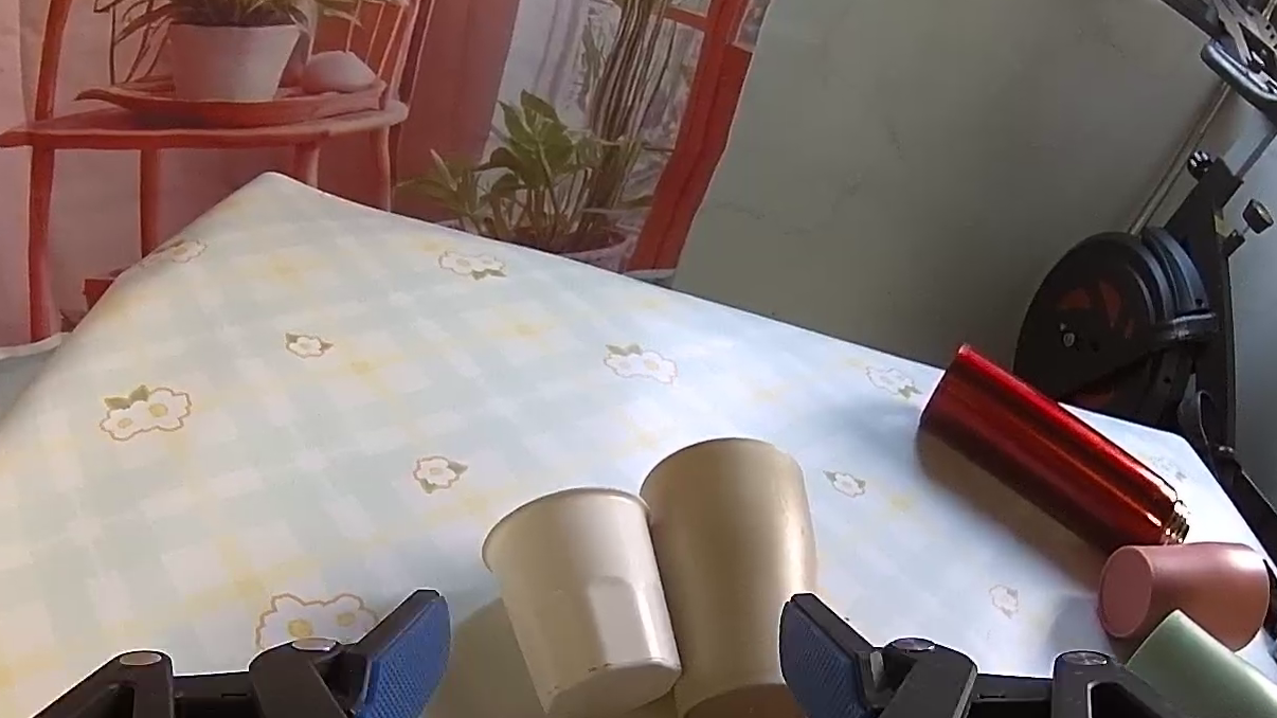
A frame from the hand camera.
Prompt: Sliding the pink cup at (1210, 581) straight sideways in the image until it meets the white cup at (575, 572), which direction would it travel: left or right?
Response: Left

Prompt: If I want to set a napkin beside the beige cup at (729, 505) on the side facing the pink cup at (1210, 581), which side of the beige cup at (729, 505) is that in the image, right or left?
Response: Right

